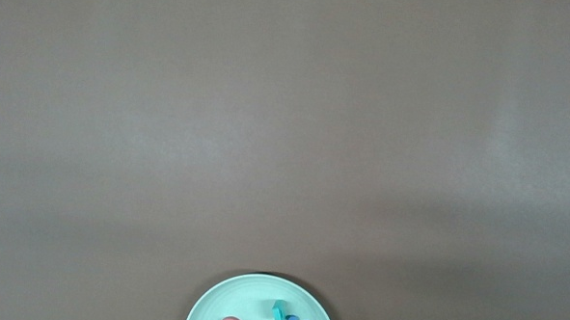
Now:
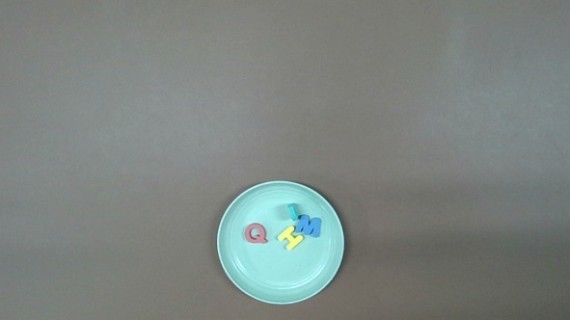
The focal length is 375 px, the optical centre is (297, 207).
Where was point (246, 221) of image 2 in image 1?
[222, 312]
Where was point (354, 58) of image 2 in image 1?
[374, 135]
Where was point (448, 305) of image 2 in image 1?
out of view
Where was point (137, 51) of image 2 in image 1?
[117, 99]
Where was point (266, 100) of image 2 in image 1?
[263, 173]
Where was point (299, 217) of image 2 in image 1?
[286, 318]
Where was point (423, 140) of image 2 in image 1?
[449, 242]
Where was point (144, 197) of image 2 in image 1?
[104, 269]
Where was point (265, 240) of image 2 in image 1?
out of view
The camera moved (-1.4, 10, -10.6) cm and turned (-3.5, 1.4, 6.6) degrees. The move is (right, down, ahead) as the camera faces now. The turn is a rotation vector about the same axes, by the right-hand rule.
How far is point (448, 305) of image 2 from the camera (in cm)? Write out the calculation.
In image 1: out of view, so can't triangulate
Depth by eye ≈ 62.7 cm
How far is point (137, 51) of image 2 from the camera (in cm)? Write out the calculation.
In image 1: (117, 99)
Lens distortion: small
Corrected for the turn = (117, 99) rotated by (3.5, -1.4, -6.6) degrees = (89, 95)
Parallax in x = 89 - 137 = -48 px
Pixels from centre = 89 - 297 = -208 px
Depth = (focal length · move right - pixels from centre · move ahead) / parallax = (375 · (-1.4) - (-208) · (-10.6)) / (-48) = (-525 - 2204.8) / (-48) = -2729.8 / (-48) = 56.9 cm
